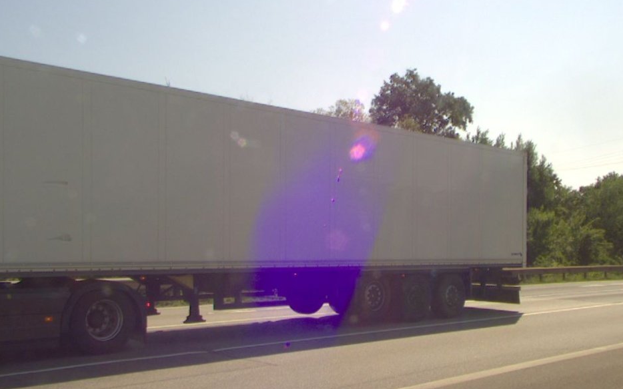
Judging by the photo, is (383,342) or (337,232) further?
(337,232)

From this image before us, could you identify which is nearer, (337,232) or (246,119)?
(246,119)

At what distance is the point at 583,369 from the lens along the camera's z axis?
8.23 m

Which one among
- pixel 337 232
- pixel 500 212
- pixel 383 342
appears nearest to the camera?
pixel 383 342

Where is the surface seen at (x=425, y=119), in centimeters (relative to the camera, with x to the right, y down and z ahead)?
(1273, -795, 7357)

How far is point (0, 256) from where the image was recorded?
29.3 ft

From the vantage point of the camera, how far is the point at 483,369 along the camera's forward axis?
8.26 meters

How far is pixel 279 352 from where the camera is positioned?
993 cm

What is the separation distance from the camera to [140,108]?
1015 centimetres

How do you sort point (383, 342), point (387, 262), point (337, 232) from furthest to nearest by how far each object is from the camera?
point (387, 262)
point (337, 232)
point (383, 342)

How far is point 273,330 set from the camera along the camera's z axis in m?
12.6

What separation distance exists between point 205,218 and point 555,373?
5.79 m

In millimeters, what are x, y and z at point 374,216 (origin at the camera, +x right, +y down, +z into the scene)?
(1286, 444, 13343)

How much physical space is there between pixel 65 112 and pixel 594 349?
8.72 m

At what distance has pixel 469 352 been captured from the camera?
32.3 feet

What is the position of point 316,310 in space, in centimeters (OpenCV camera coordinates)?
(11, 256, 1493)

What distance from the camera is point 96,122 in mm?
9664

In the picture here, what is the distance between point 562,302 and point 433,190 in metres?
7.69

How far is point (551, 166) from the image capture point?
6467 cm

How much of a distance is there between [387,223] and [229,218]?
3.88 metres

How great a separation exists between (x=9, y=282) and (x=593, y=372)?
30.0ft

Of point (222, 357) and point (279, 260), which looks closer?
point (222, 357)

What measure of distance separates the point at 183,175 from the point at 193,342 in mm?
2731
